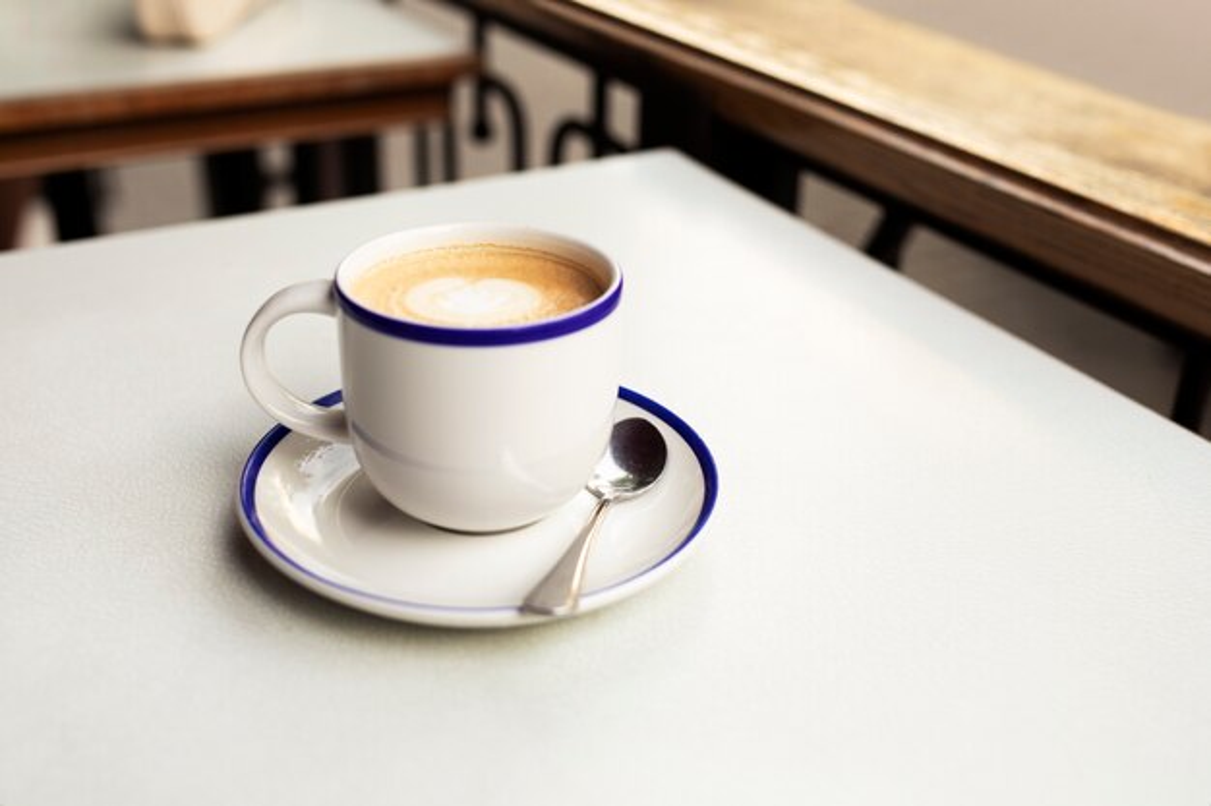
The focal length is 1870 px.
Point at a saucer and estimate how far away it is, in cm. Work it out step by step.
Pixel: (461, 567)
Endpoints: (248, 536), (701, 528)
Apparent span = √((701 - 248)² + (536 - 528)²) = 453 px
True span ≈ 14.2 cm
Distance = focal length × true span / apparent span = 1870 × 14.2 / 453 = 58.6 cm
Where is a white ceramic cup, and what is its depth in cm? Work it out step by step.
Pixel: (457, 391)
Endpoints: (240, 352), (612, 414)
Apparent span = √((612 - 240)² + (414 - 352)²) = 377 px
True span ≈ 11.5 cm
Distance = focal length × true span / apparent span = 1870 × 11.5 / 377 = 57.0 cm
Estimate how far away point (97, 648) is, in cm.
55.6
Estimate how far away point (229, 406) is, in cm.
68.5
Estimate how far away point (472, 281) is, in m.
0.61
